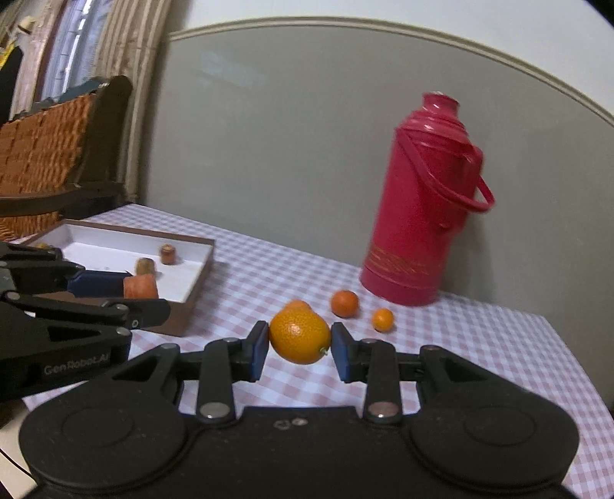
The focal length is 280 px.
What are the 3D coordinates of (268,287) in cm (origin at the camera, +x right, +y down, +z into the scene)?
(-5.0, 4.4, 44.8)

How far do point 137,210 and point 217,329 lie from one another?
557 millimetres

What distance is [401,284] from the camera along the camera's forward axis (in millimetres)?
461

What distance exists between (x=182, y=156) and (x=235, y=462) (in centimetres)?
81.6

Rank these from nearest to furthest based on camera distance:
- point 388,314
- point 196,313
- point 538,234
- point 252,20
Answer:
point 196,313, point 388,314, point 538,234, point 252,20

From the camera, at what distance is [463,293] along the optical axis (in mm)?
570

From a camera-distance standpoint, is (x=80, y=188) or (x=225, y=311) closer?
(x=225, y=311)

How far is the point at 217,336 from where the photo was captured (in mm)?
313

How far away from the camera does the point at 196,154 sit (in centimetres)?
70.1

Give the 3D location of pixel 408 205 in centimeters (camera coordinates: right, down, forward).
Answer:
(17.3, -8.7, 42.9)

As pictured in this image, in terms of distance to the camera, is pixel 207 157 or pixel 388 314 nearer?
pixel 388 314

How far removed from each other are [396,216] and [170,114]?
0.688m

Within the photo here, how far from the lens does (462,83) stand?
44.9 cm

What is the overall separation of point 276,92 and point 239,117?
11.2 centimetres

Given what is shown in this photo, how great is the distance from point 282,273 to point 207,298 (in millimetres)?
161

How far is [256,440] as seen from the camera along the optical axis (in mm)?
48

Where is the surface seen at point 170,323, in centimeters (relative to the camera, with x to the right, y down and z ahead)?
(-14.3, 7.1, 28.7)

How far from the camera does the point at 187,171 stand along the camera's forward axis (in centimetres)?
72.4

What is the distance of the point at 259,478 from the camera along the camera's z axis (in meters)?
0.038

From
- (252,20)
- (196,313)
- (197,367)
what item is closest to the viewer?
(197,367)

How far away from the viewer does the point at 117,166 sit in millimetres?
727

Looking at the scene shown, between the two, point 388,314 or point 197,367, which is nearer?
point 197,367

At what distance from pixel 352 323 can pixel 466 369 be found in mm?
326
